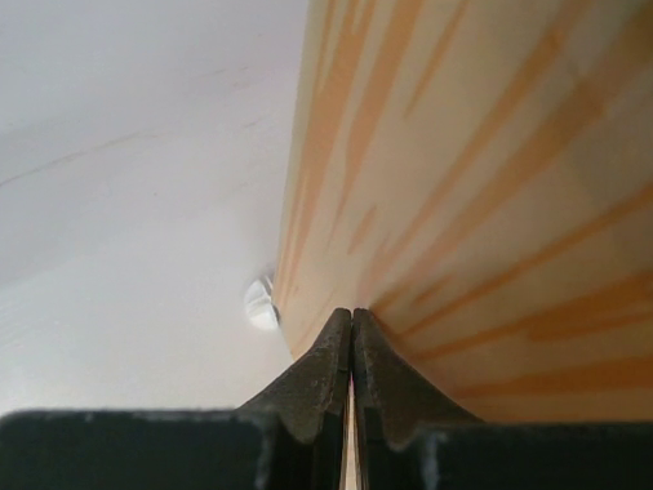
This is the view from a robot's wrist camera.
1. Could you check which is nearer to the camera, the surface at (245, 366) or the surface at (337, 311)?
From the camera's viewpoint, the closer of the surface at (245, 366) and the surface at (337, 311) is the surface at (337, 311).
2. What's the camera's distance to the surface at (213, 165), in m?
The camera's distance to the surface at (213, 165) comes out to 0.358m.
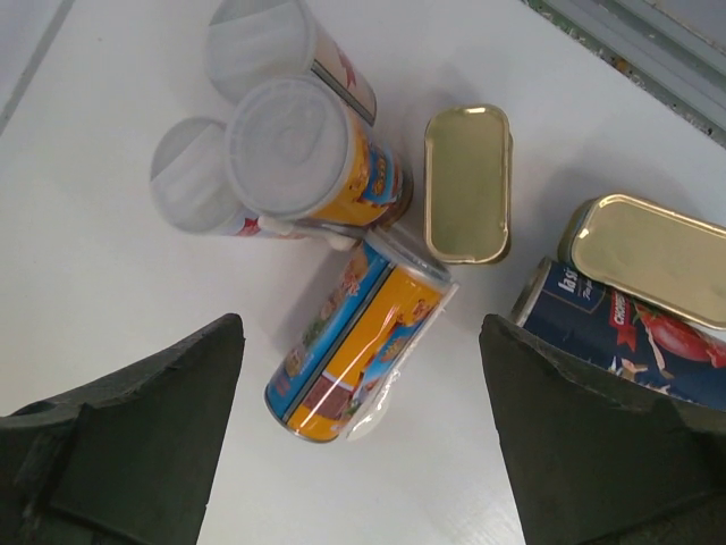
3. Could you check which is nearer to the camera, the surface at (273, 511) or the surface at (481, 412)?
From the camera's viewpoint, the closer of the surface at (273, 511) and the surface at (481, 412) is the surface at (481, 412).
4. What's the camera's distance to the surface at (259, 153), in m?
The camera's distance to the surface at (259, 153) comes out to 0.208m.
